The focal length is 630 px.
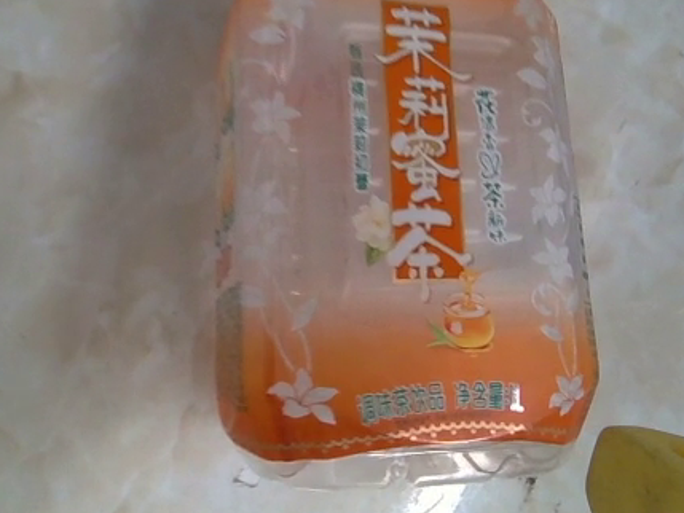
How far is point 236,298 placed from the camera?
0.467 ft

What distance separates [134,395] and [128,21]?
0.133 meters

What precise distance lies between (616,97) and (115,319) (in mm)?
221

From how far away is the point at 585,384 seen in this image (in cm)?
16.1

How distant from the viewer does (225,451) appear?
20.7 centimetres

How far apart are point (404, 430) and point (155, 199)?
4.68 inches

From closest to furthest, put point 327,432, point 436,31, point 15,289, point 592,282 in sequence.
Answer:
point 327,432
point 436,31
point 15,289
point 592,282

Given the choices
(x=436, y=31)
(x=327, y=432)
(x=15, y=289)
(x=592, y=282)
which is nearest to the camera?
(x=327, y=432)

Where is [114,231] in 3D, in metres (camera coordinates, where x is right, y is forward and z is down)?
(-0.077, 0.206, -0.008)

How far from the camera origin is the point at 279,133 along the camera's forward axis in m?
0.145

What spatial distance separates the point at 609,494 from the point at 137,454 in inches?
5.89

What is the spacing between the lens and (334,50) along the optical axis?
0.152m

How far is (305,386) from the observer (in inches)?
5.50

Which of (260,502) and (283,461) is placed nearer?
(283,461)

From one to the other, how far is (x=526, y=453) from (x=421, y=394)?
0.104ft

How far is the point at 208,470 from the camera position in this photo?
20.5 cm

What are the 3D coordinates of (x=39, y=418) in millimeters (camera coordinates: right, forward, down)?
(-96, 191, 52)

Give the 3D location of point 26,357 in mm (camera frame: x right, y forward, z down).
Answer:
(-101, 192, 33)

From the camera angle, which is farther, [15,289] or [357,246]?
[15,289]

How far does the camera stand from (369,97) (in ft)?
0.503

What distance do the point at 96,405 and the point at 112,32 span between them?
0.428ft

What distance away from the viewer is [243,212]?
14.1cm

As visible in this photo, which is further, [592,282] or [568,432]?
[592,282]
